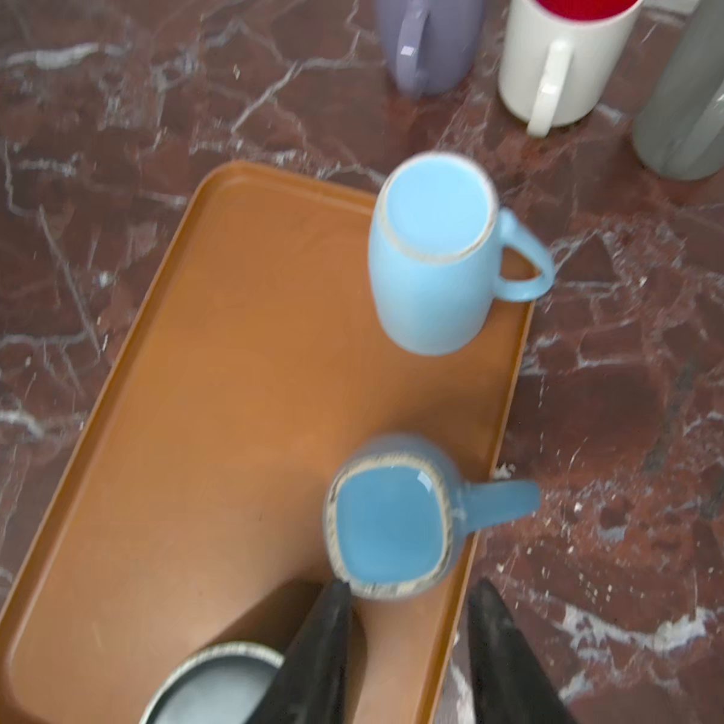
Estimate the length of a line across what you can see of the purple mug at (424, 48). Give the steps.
True size ≈ 7.3 cm
Edges: (382, 48), (476, 48)
Size in the image = 476 - 382 = 94 px
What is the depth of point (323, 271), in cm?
30.7
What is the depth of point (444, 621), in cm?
24.7
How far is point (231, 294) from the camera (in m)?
0.306
